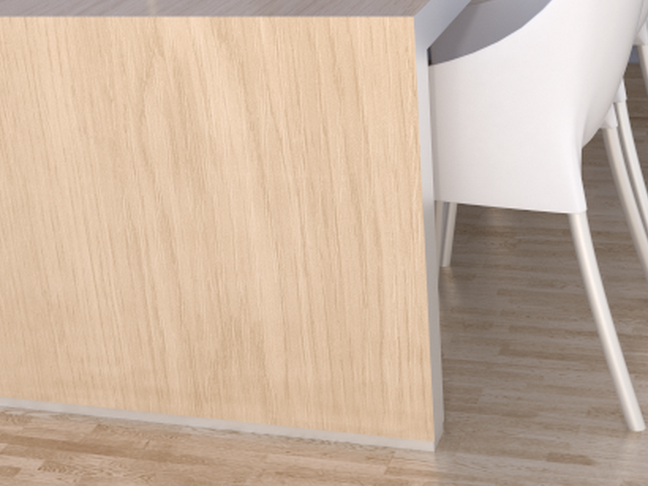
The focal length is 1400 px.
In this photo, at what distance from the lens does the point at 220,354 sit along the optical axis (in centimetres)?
233

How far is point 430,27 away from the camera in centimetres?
211

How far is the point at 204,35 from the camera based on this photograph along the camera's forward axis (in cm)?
211

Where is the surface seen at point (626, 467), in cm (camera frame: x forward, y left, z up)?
(220, -47, -35)

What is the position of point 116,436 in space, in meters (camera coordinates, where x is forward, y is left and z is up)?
(2.39, 0.35, -0.33)

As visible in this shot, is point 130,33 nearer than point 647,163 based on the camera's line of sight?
Yes

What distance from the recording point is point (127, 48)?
2162mm

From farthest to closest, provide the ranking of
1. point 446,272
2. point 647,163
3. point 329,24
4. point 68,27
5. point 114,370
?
point 647,163 > point 446,272 > point 114,370 > point 68,27 > point 329,24

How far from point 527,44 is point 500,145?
169 millimetres

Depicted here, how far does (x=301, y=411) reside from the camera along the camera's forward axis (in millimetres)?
2325

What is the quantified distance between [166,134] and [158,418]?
525 millimetres

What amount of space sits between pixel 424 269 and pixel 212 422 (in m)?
0.49

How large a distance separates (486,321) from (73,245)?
0.83 metres

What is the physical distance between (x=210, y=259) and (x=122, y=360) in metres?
0.27

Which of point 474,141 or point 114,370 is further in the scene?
point 114,370

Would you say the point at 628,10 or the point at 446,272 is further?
the point at 446,272

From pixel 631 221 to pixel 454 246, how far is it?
50 centimetres

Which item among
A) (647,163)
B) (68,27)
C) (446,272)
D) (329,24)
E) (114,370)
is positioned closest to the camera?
(329,24)

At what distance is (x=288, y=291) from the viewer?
2.24 meters

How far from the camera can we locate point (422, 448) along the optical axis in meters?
2.28

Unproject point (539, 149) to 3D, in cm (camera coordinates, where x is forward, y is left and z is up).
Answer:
(219, -34, 15)

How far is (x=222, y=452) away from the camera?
2.32m

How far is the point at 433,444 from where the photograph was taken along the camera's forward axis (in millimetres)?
2273
